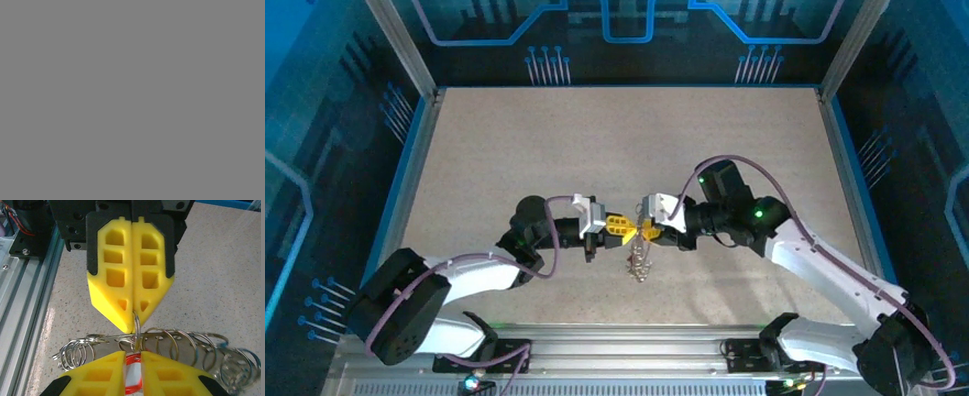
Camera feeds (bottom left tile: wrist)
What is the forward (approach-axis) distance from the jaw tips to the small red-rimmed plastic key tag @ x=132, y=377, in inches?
4.3 in.
